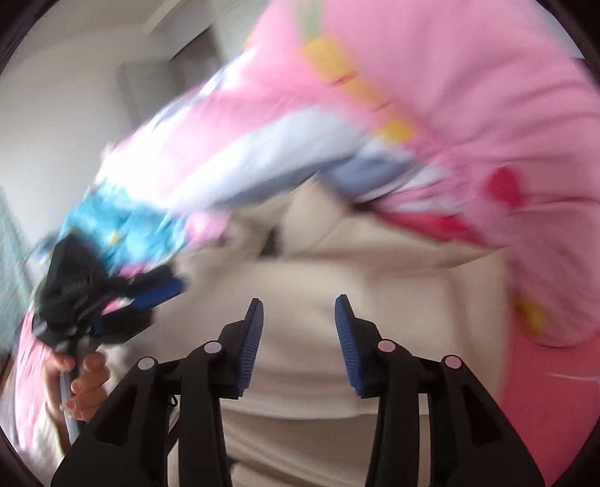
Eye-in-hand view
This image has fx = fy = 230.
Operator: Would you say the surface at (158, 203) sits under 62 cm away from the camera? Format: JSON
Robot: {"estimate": true}
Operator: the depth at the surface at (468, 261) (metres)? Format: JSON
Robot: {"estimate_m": 0.161}
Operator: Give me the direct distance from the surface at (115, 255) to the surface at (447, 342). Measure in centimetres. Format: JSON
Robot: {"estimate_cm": 60.7}
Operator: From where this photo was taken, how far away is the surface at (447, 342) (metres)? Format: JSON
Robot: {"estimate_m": 0.120}
